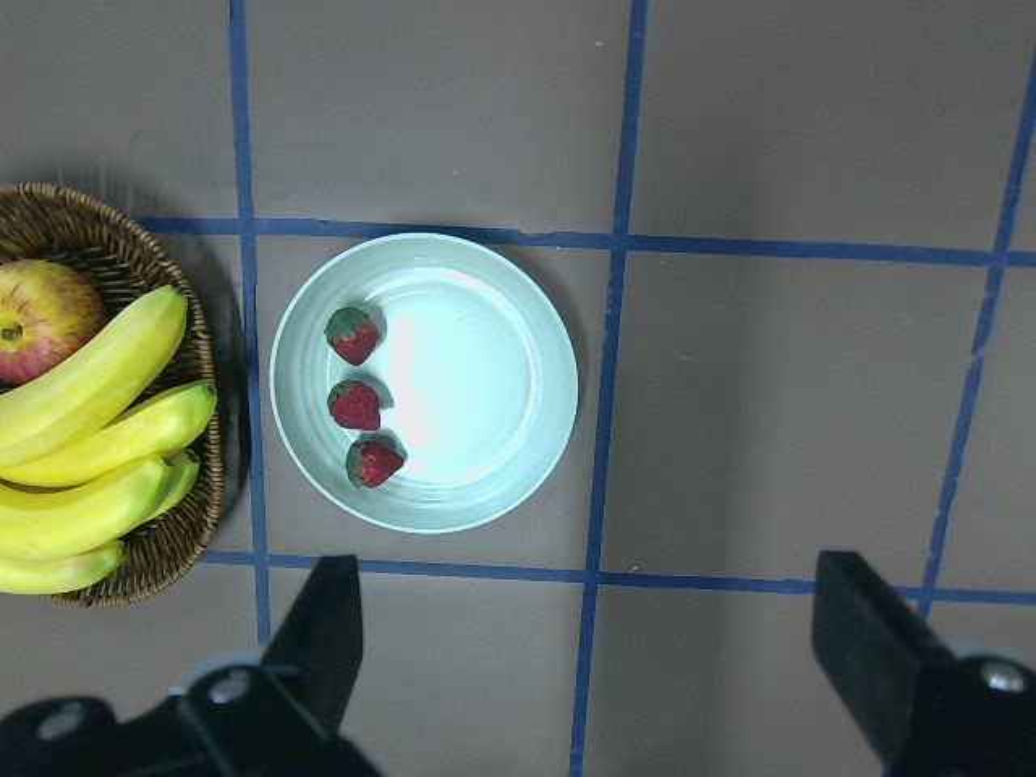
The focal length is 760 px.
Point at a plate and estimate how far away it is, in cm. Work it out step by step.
Pixel: (494, 373)
Endpoints: (314, 273), (533, 493)
Apparent size = √((533 - 314)² + (493 - 273)²) = 310 px
Physical size ≈ 19.8 cm
Depth = focal length · physical size / apparent size = 760 · 19.8 / 310 = 48.5 cm
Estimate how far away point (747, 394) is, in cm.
50.2
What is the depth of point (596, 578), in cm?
54.0
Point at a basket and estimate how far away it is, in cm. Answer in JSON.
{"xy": [170, 552], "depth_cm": 51.2}
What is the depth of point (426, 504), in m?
0.51
